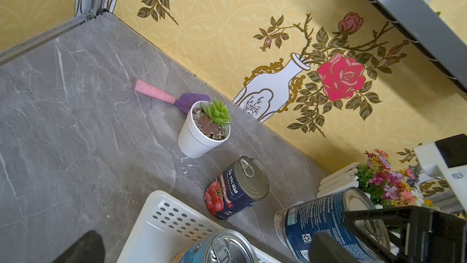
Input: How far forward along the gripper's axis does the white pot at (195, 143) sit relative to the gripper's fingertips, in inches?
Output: 11.6
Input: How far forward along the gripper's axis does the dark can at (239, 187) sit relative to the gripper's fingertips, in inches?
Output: 8.0
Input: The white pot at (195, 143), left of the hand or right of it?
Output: left
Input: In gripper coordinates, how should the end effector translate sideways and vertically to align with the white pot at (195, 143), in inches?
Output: left by 0.5; down by 5.5
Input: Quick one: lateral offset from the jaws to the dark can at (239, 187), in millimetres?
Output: right by 59
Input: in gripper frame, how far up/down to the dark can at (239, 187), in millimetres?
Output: down by 161
